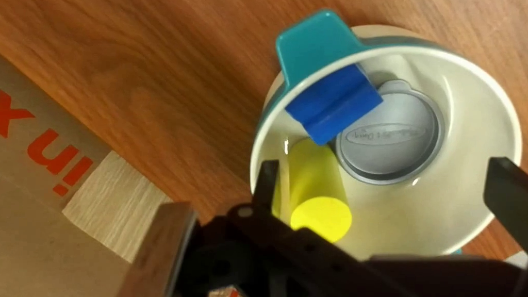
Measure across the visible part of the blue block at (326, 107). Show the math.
Actual size ≈ 3.8 cm
Edge pixels: (302, 126), (367, 78)
Apparent size = √((367 - 302)² + (126 - 78)²) = 81 px
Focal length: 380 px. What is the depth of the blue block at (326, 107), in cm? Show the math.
Distance from the camera = focal length · actual size / apparent size = 380 · 3.8 / 81 = 17.8 cm
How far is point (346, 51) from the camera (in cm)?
14.5
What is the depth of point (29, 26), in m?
0.194
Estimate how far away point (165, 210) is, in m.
0.111
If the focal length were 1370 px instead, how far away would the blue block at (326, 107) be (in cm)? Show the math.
Distance from the camera = focal length · actual size / apparent size = 1370 · 3.8 / 81 = 64.3 cm
